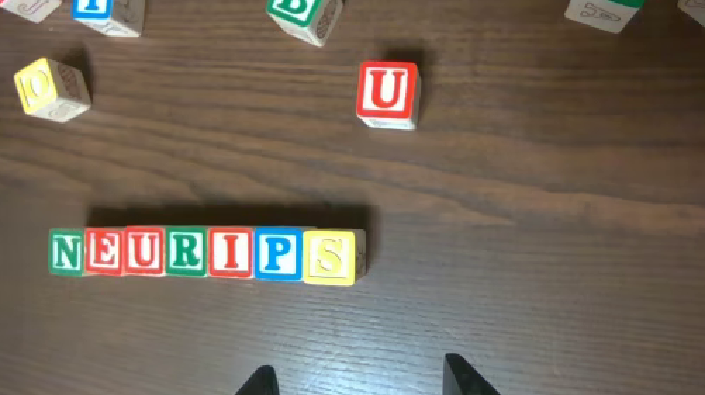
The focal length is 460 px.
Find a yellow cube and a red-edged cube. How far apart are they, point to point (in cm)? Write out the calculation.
Yellow cube: pixel (334, 260), depth ≈ 25.4 cm
Red-edged cube: pixel (387, 79), depth ≈ 24.3 cm
Gap in the image plane ≈ 10.1 cm
Depth gap = 25.4 - 24.3 = 1.1 cm
Straight-line distance = √(gap in the image plane² + depth gap²) = √(10.1² + 1.1²) = 10.2 cm
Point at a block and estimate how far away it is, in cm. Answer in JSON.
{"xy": [306, 2], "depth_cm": 25.3}
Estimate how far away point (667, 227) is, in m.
0.238
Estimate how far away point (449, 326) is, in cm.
26.8
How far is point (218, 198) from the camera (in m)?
0.304
